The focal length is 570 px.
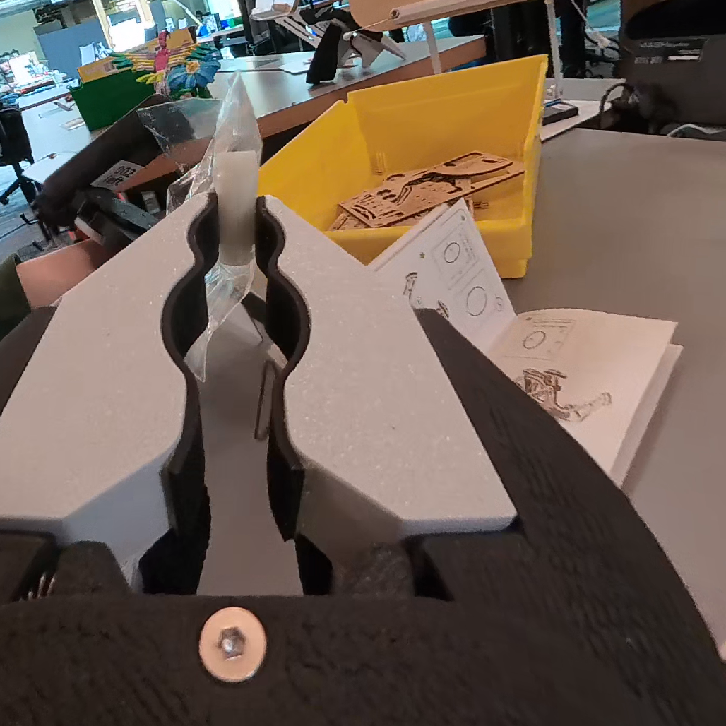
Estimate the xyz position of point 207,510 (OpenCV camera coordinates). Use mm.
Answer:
(-86, 73, 309)

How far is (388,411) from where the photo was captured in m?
0.082

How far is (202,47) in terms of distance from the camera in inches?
35.20

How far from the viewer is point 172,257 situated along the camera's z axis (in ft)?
0.331

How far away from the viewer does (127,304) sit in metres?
0.090

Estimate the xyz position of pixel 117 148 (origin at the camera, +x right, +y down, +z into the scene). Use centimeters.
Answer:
(-16.8, -14.7, 34.1)

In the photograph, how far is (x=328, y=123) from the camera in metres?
0.578

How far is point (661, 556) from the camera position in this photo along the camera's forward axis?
0.075 metres

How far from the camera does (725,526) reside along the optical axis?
274 millimetres

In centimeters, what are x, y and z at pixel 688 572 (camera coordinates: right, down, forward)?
(11.2, 6.9, 26.1)

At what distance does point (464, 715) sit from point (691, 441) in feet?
0.936

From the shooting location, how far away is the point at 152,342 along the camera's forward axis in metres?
0.084

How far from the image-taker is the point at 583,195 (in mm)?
534
